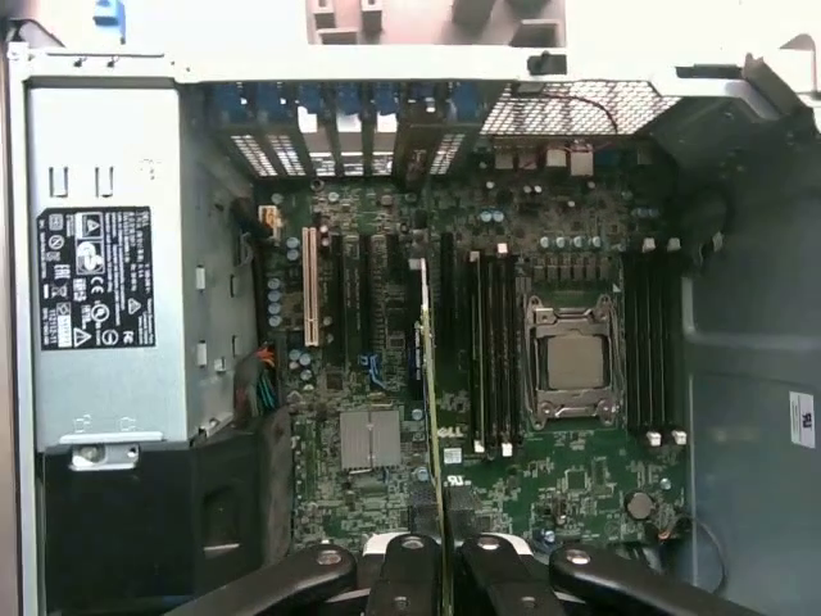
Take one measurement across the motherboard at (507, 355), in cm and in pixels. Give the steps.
Actual span ≈ 30.3 cm
Endpoints: (277, 374), (670, 342)
Span in pixels = √((670 − 277)² + (374 − 342)²) = 394 px
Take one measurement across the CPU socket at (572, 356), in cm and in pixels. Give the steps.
Actual span ≈ 8.4 cm
Endpoints: (572, 308), (572, 417)
Span in pixels = 417 − 308 = 109 px
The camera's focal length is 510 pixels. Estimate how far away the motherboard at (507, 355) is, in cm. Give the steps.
Depth = focal length × actual span / span in pixels = 510 × 30.3 / 394 = 39.2 cm
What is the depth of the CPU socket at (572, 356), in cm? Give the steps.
Depth = focal length × actual span / span in pixels = 510 × 8.4 / 109 = 39.3 cm
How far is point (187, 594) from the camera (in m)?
0.230
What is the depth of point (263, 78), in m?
0.230
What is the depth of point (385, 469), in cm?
38.3
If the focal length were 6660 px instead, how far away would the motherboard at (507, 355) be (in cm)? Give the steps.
Depth = focal length × actual span / span in pixels = 6660 × 30.3 / 394 = 512.2 cm
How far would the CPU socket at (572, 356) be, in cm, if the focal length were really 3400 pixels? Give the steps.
Depth = focal length × actual span / span in pixels = 3400 × 8.4 / 109 = 262.0 cm
